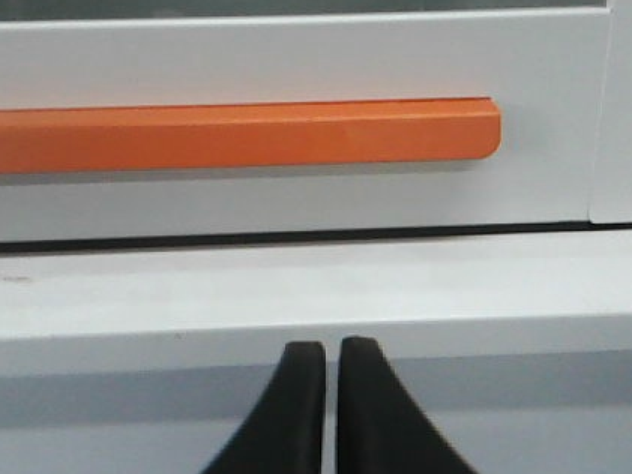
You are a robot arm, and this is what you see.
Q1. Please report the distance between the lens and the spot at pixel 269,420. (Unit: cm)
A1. 9.0 cm

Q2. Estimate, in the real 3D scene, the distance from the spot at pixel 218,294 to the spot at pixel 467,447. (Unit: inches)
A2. 5.7 in

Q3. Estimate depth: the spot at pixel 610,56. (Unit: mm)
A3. 337 mm

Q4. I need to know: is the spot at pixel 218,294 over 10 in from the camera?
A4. Yes

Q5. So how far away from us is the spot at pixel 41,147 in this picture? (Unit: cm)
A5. 32.4 cm

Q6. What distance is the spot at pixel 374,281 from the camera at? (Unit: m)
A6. 0.342 m

